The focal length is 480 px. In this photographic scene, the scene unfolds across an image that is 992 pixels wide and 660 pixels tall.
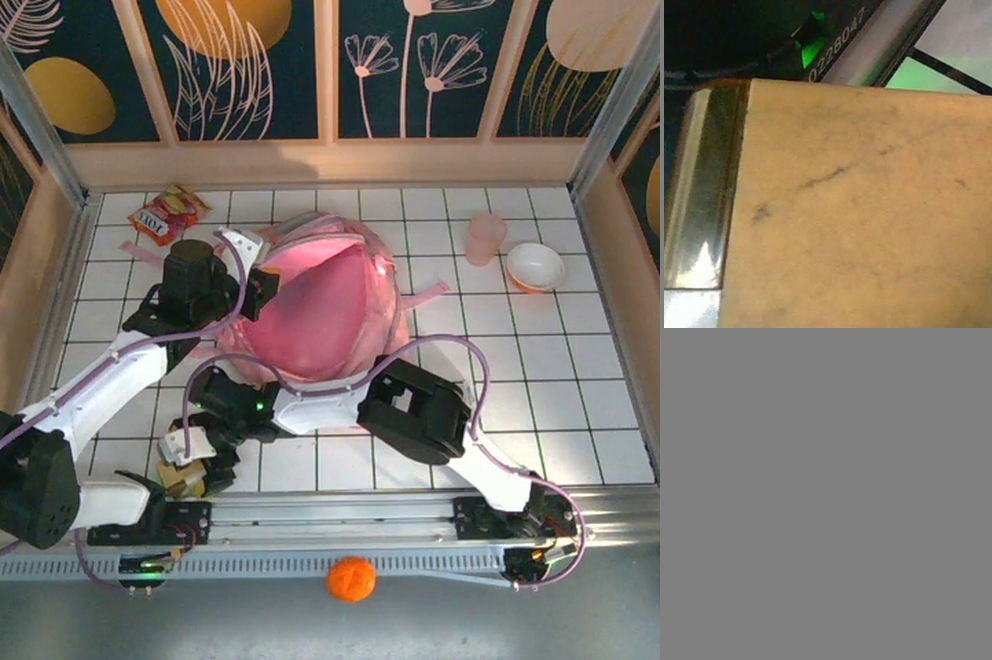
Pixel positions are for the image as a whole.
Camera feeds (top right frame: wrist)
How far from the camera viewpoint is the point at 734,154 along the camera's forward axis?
0.245 ft

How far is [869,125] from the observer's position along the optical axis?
0.250 ft

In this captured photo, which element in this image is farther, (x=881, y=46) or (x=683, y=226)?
(x=881, y=46)

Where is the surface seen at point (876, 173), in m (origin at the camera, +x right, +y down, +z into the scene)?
(0.007, 0.001, 0.073)

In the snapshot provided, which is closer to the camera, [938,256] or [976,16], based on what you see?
[938,256]

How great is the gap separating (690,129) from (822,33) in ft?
0.201

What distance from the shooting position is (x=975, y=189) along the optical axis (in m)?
0.072

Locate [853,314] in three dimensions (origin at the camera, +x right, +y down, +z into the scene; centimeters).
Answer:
(0.4, 2.0, 6.5)

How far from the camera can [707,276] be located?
0.067 metres

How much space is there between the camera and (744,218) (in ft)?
0.231

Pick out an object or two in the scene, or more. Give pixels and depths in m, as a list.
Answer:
- flat tan block [880,275]: 0.067 m

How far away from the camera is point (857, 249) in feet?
0.224

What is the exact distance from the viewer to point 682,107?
119 millimetres

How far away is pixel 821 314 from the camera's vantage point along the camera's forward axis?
0.213 feet

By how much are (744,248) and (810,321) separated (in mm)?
14

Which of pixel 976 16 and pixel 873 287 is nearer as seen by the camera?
pixel 873 287

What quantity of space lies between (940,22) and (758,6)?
6.4cm
